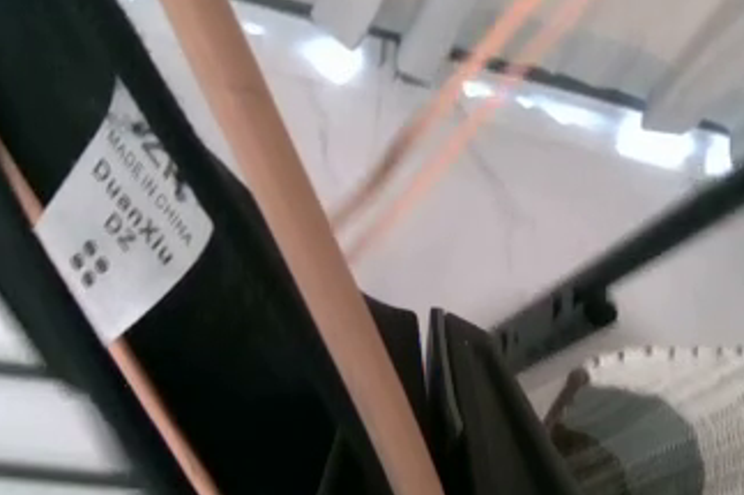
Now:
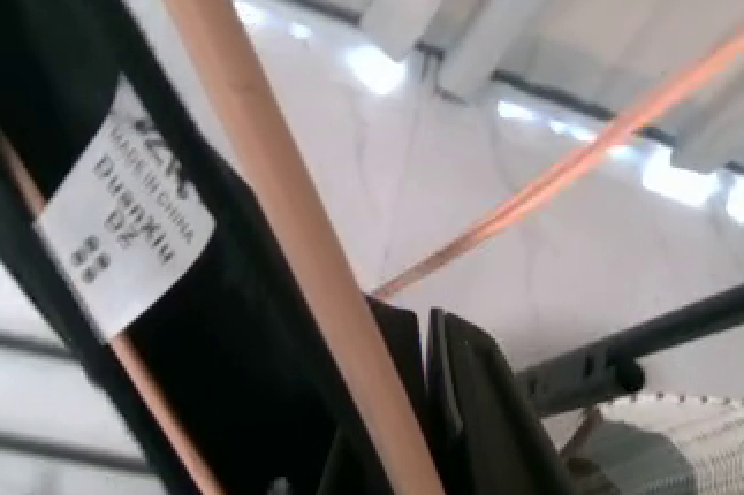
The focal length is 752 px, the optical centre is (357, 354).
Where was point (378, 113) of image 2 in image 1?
[338, 102]
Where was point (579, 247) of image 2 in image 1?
[557, 220]
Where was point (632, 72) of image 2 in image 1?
[592, 36]
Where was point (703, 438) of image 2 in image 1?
[700, 395]
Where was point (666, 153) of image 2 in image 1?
[637, 116]
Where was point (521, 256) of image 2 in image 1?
[499, 234]
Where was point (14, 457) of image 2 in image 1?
out of view
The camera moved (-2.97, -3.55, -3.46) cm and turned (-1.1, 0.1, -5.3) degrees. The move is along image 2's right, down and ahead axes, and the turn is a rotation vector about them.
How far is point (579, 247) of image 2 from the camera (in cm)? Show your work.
Match in image 1: (557, 220)
Lens distortion: small
With the camera's turn undone = (557, 220) rotated by (1.1, -0.1, 5.3) degrees = (568, 224)
Disparity in y = 224 - 247 = -23 px
Pixels from centre = 224 - 354 = -130 px
Depth = (focal length × move down - pixels from centre × move ahead) / disparity = (752 × (-3.55) - (-130) × (-3.46)) / (-23) = (-2669.6 - 449.8) / (-23) = -3119.4 / (-23) = 135.6 cm
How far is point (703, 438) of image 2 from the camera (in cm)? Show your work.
Match in image 1: (700, 395)
Lens distortion: small
With the camera's turn undone = (700, 395) rotated by (1.1, -0.1, 5.3) degrees = (693, 412)
Disparity in y = 412 - 438 = -26 px
Pixels from centre = 412 - 354 = 58 px
Depth = (focal length × move down - pixels from centre × move ahead) / disparity = (752 × (-3.55) - 58 × (-3.46)) / (-26) = (-2669.6 - (-200.68)) / (-26) = -2468.92 / (-26) = 95.0 cm
